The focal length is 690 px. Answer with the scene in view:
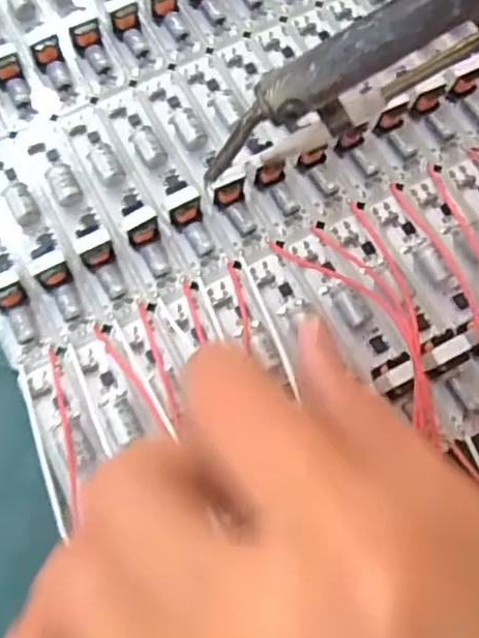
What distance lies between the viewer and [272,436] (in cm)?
12.4

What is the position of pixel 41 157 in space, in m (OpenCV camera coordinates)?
(-0.066, -0.054, 0.220)

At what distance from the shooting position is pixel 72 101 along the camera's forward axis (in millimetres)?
227

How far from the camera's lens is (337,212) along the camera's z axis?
22.2 centimetres

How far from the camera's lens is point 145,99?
228 millimetres

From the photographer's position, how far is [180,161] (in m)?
0.22

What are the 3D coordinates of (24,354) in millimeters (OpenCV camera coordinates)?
(-65, 10, 202)

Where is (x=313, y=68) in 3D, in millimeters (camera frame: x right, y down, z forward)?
(17, -59, 157)

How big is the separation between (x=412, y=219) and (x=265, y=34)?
85 mm

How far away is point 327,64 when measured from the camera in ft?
0.51

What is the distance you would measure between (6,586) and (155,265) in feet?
0.32

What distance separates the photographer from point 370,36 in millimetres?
153

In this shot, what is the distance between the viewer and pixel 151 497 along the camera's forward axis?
5.09 inches

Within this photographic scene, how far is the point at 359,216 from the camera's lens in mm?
223
